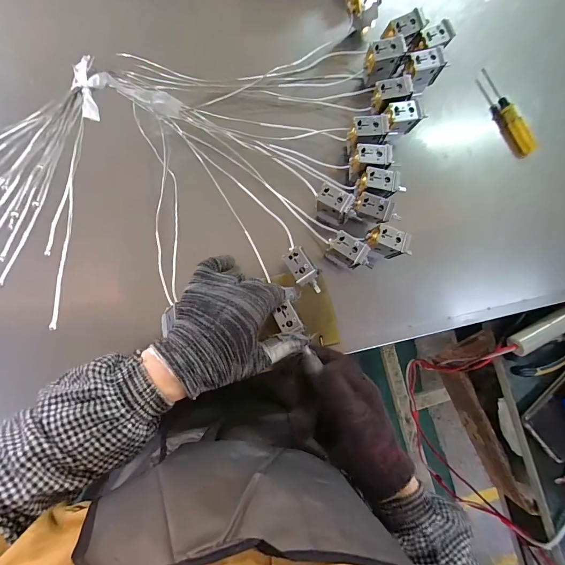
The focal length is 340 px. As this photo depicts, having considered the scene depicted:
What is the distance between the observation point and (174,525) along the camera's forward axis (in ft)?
0.655

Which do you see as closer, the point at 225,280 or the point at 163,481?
the point at 163,481

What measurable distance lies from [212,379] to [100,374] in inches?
3.56

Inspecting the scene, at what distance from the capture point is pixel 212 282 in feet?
1.075

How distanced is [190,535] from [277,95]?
0.455 meters

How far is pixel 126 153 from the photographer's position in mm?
421

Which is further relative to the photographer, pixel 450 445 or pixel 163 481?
pixel 450 445

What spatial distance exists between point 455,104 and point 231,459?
1.800 feet

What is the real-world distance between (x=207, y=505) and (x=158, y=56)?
1.672 feet

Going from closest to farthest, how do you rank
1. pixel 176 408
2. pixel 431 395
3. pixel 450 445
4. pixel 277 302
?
1. pixel 277 302
2. pixel 176 408
3. pixel 431 395
4. pixel 450 445

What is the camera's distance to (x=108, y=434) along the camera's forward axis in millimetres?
261

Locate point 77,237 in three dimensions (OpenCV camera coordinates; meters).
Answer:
(-0.252, -0.055, 0.416)

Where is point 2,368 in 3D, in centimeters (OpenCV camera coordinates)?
(-33.2, 10.3, 40.2)

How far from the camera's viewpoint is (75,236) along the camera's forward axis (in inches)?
16.29

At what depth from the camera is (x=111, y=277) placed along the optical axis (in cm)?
44.6

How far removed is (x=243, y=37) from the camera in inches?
18.13

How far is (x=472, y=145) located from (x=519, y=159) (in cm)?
7.0

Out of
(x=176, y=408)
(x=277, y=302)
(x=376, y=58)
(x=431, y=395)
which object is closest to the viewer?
(x=277, y=302)

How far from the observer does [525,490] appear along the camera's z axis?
53.3cm

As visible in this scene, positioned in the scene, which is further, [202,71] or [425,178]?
[425,178]

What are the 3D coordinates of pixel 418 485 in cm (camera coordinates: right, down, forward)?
(13.0, 19.4, 32.4)

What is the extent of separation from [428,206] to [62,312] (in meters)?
0.576

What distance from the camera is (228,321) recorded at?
0.295m
